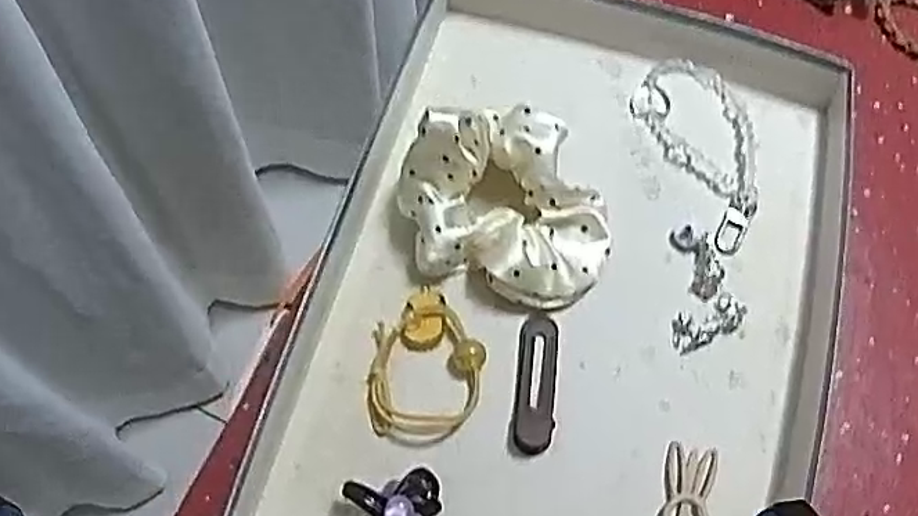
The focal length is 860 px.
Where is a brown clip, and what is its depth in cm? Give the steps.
Location: (536, 383)
Edges: (531, 456), (537, 317)
Apparent size = √((537 − 531)² + (456 − 317)²) = 139 px
Real size ≈ 5.8 cm
Distance from the camera = focal length × real size ÷ apparent size = 860 × 5.8 ÷ 139 = 35.9 cm
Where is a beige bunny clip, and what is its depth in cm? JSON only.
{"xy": [686, 511], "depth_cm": 31.3}
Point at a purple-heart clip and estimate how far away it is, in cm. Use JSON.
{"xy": [398, 511], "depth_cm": 30.2}
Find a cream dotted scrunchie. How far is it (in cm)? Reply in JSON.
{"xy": [507, 206], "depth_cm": 36.0}
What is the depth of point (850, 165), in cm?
34.2
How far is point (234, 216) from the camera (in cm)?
78.5
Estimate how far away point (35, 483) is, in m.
0.710
